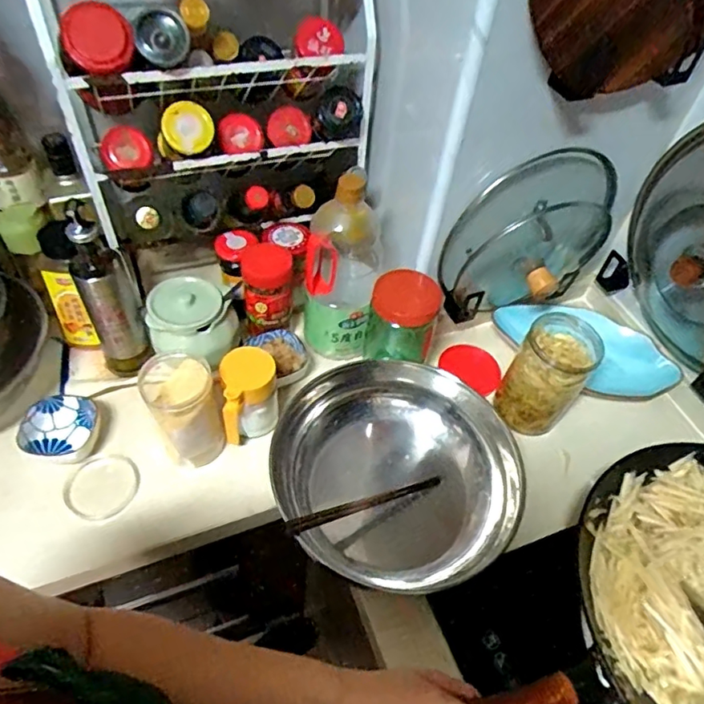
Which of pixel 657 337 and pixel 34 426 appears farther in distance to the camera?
pixel 657 337

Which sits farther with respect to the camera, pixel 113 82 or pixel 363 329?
pixel 363 329

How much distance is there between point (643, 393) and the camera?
833 mm

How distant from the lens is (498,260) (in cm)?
78.8

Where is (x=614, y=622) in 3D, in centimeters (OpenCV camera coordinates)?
(25.6, 26.4, 52.1)

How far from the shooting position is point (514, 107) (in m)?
0.61

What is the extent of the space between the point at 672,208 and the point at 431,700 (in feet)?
2.32

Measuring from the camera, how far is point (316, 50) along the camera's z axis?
71.8cm

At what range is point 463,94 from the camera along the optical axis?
58.4cm

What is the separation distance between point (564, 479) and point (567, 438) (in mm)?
64

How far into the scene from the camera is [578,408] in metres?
0.83

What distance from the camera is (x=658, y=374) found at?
0.82 metres

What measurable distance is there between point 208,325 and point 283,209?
0.746 feet

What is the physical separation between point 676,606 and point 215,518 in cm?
50.7

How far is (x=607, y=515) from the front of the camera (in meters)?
0.59

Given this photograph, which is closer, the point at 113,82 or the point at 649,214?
the point at 113,82

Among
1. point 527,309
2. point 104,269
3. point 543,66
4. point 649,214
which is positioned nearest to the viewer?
point 543,66

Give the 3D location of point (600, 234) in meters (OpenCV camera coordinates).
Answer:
(0.392, -0.185, 0.841)

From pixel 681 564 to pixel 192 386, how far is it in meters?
0.56

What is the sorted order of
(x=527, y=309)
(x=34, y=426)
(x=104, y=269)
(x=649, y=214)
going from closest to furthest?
(x=104, y=269), (x=34, y=426), (x=649, y=214), (x=527, y=309)

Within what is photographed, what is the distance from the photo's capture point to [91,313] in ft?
2.28

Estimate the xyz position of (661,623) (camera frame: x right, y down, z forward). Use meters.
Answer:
(0.291, 0.255, 0.503)

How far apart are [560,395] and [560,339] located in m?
0.08
